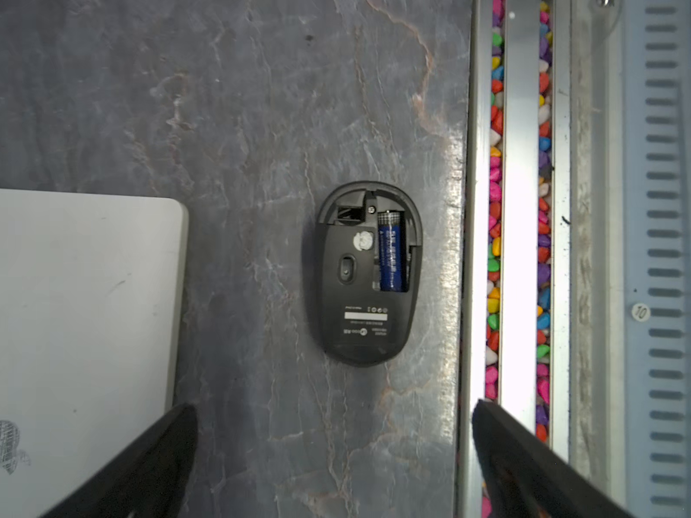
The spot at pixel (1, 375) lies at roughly 17.4 centimeters from the camera.
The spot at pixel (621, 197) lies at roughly 18.4 centimeters from the camera.
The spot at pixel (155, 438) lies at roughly 7.7 centimeters from the camera.
